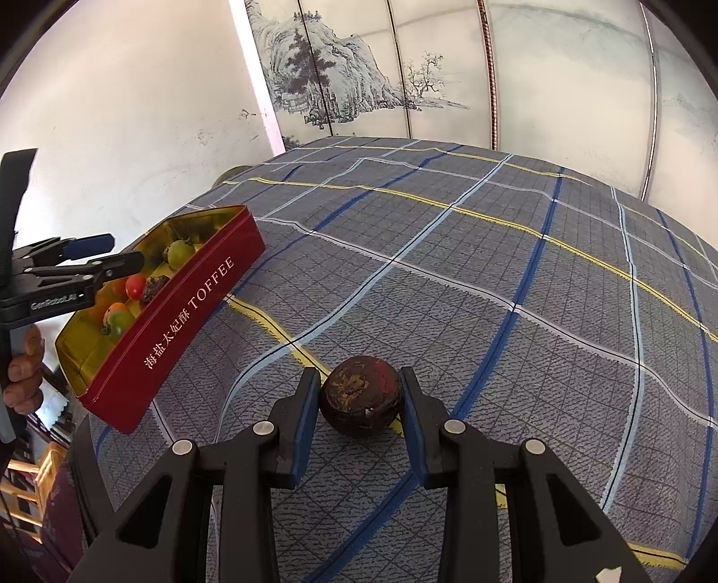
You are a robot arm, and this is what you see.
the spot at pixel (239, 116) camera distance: 53.9 inches
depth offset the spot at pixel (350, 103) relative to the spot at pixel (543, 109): 24.3 inches
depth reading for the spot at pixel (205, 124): 48.9 inches
